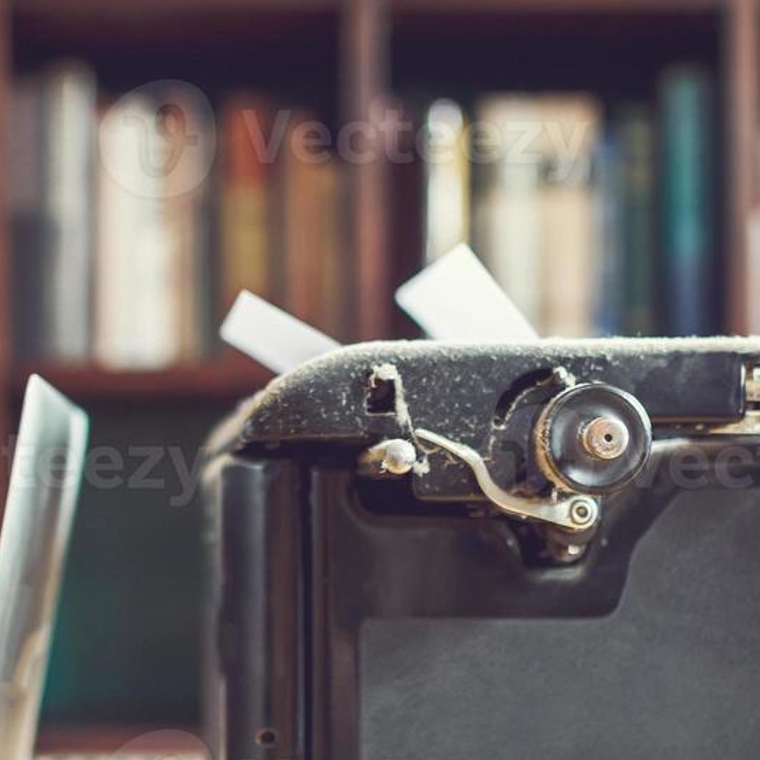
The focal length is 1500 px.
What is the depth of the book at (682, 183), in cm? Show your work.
Opposite edges: (687, 65), (686, 335)
True span ~ 33.0 cm
Apparent span = sqrt((687 - 686)**2 + (335 - 65)**2) = 270 px
Distance = focal length * true span / apparent span = 1500 * 33.0 / 270 = 183.3 cm
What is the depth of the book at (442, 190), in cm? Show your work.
Opposite edges: (445, 98), (444, 252)
True span ~ 19.0 cm
Apparent span = sqrt((445 - 444)**2 + (252 - 98)**2) = 154 px
Distance = focal length * true span / apparent span = 1500 * 19.0 / 154 = 185.1 cm
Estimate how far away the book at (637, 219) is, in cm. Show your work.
Opposite edges: (634, 103), (634, 336)
True span ~ 28.8 cm
Apparent span = 336 - 103 = 233 px
Distance = focal length * true span / apparent span = 1500 * 28.8 / 233 = 185.4 cm
